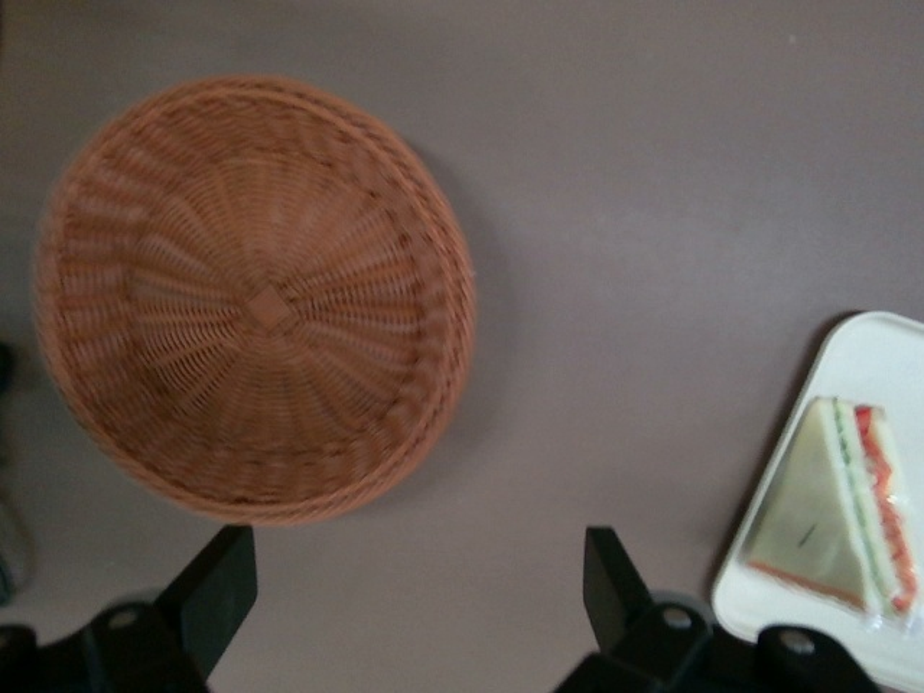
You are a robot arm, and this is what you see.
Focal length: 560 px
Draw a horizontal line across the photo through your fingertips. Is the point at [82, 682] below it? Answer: Yes.
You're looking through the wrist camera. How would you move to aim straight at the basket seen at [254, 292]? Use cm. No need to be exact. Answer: Move 14 cm to the left and 6 cm up.
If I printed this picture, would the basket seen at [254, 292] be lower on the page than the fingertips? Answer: No.
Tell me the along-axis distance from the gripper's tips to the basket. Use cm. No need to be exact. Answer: About 25 cm.
